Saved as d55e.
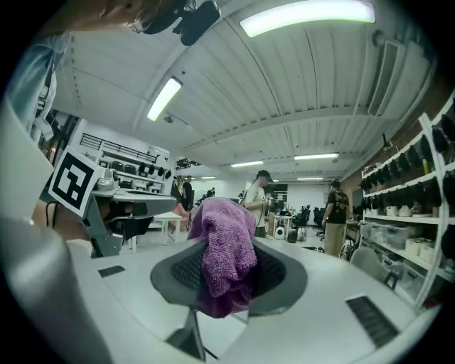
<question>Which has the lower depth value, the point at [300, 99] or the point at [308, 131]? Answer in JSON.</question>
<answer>{"value": "point at [300, 99]"}</answer>
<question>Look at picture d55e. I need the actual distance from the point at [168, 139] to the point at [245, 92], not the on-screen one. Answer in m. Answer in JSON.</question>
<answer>{"value_m": 3.10}</answer>
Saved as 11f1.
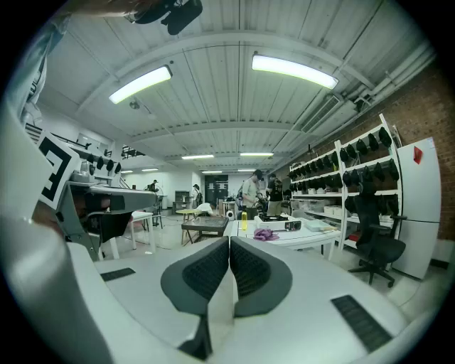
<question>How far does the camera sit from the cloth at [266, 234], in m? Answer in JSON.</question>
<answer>{"value_m": 0.66}</answer>
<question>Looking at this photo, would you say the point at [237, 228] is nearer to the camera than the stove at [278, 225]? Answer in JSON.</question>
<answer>{"value": false}</answer>
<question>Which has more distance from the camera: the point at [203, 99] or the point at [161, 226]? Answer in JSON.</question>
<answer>{"value": "point at [161, 226]"}</answer>
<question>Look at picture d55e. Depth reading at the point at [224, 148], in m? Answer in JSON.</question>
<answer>{"value_m": 3.84}</answer>
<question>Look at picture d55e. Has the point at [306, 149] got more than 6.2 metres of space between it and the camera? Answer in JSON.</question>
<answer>{"value": false}</answer>
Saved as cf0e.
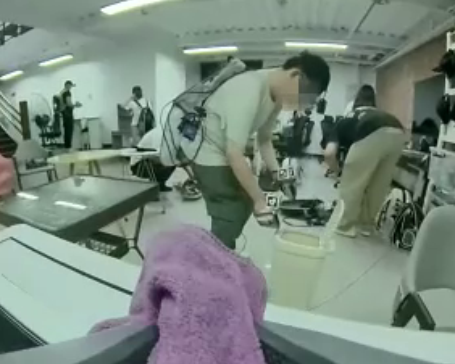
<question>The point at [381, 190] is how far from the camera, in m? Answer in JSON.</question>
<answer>{"value_m": 2.14}</answer>
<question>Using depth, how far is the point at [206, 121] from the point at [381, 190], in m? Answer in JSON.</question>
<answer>{"value_m": 1.85}</answer>
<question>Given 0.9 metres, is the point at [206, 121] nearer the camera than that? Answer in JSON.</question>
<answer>{"value": false}</answer>
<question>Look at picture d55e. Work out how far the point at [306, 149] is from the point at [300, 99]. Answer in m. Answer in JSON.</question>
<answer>{"value_m": 2.02}</answer>
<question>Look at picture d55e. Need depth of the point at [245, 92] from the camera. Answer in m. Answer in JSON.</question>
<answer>{"value_m": 1.59}</answer>
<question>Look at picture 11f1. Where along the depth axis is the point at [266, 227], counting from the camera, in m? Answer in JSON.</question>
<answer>{"value_m": 0.79}</answer>
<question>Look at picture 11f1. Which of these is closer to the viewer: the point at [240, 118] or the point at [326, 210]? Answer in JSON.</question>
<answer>{"value": "point at [326, 210]"}</answer>
